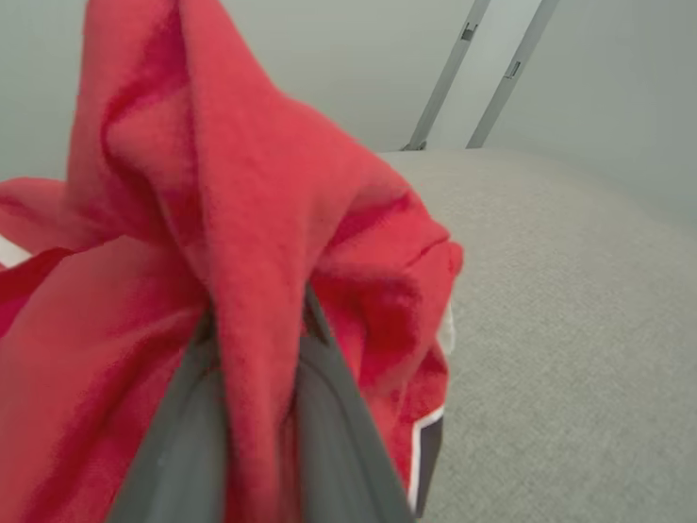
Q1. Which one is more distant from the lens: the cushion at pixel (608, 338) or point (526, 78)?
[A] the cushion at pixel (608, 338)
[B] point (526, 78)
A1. B

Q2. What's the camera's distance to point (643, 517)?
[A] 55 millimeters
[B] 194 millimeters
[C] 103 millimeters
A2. B

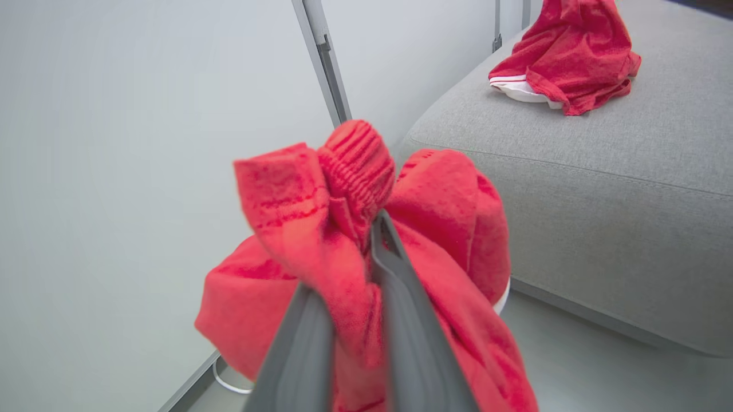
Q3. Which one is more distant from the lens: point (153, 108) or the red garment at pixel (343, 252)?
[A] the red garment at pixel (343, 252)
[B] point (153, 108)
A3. B

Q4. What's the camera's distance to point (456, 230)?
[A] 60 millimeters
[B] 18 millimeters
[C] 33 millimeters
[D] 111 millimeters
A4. D

